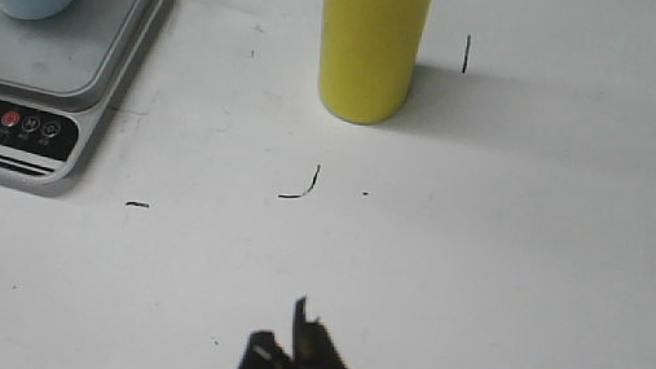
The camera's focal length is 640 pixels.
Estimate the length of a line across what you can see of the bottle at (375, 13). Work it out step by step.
True size ~ 5.8 cm
Opposite edges: (324, 9), (425, 17)
Apparent size = sqrt((425 - 324)**2 + (17 - 9)**2) = 101 px
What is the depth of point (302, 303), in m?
0.369
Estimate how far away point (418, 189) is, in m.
0.414
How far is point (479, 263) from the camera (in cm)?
38.6
